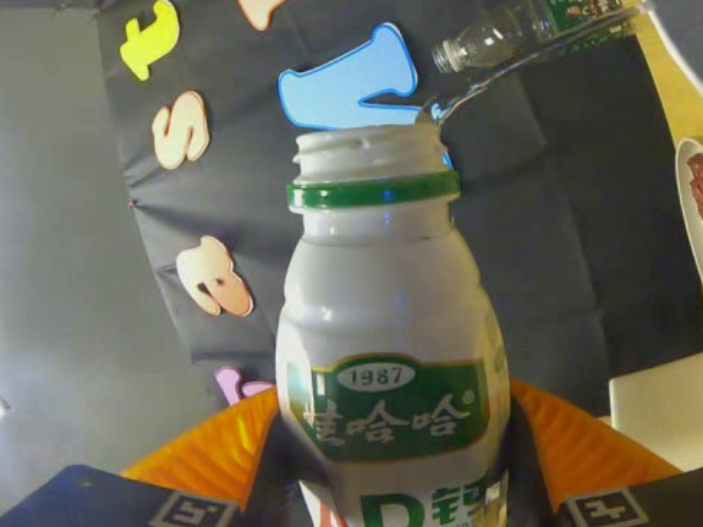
<question>Tell me by how much the surface at (670,290) is farther from the camera than the white box at (684,409). I need it in meters.</question>
<answer>My estimate is 0.293m.</answer>
<question>Estimate how far from the lens the small white bottle at (391,337) is. I need it in meters.</question>
<answer>About 0.095m from the camera.</answer>
<question>camera to the surface at (319,160) distance pls
I need it in meters.</question>
<answer>It's about 0.098m away.</answer>
<question>distance from camera to the surface at (178,28) (meters)?</question>
<answer>It's about 0.962m away.</answer>
<question>Is the surface at (41,134) at a shallower depth than the surface at (539,366)?</question>
<answer>no</answer>
<question>Now find how far the surface at (539,366) is from the white box at (684,409). I need it in meters.</question>
<answer>0.457m</answer>
<question>What is the distance between the camera and the surface at (231,90) (meters)?</question>
<answer>It's roughly 0.941m from the lens.</answer>
